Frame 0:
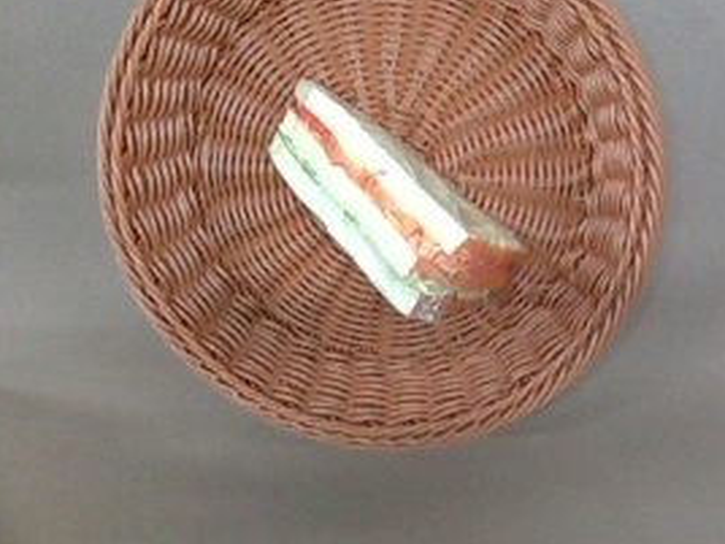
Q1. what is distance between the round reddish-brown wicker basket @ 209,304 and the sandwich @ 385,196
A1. 14.7 centimeters.

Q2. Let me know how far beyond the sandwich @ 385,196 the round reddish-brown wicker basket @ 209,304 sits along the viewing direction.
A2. 9.8 centimeters.

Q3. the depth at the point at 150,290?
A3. 58.4 centimeters.

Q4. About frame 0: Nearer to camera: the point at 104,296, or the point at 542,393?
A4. The point at 542,393.

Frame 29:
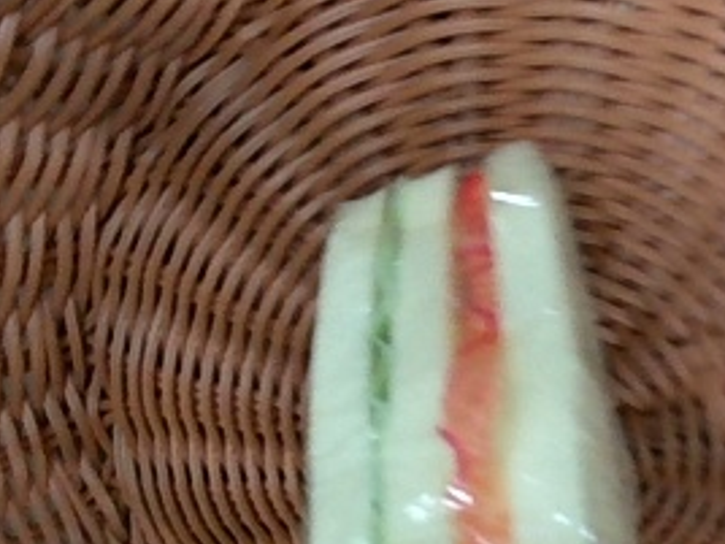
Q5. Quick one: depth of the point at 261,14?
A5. 23.3 centimeters.

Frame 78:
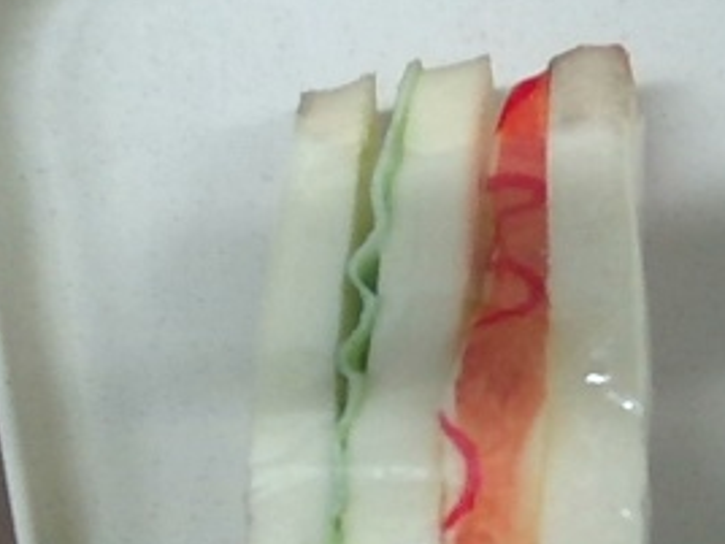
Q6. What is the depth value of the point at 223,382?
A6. 19.3 centimeters.

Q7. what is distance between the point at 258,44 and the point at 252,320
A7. 4.7 centimeters.

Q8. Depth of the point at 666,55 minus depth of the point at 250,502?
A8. 4.9 centimeters.

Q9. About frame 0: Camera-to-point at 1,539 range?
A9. 68.8 centimeters.

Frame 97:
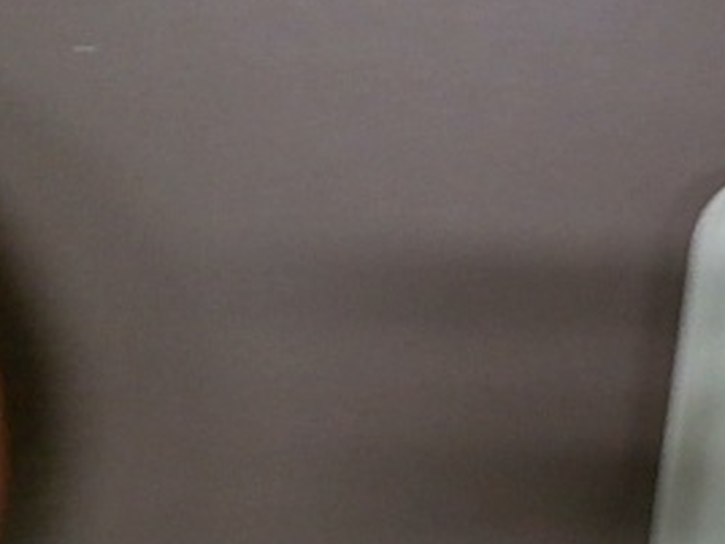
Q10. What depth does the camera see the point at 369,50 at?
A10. 40.9 centimeters.

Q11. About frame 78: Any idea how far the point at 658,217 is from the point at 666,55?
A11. 2.7 centimeters.

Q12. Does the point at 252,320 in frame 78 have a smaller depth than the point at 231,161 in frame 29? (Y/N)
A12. Y.

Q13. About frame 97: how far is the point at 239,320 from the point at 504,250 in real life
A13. 11.0 centimeters.

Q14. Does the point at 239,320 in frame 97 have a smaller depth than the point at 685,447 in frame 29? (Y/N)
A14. N.

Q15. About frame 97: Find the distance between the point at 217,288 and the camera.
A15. 43.4 centimeters.

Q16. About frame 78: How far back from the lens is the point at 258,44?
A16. 18.3 centimeters.

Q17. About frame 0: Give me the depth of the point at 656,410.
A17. 60.3 centimeters.

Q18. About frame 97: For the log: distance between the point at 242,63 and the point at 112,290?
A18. 10.4 centimeters.

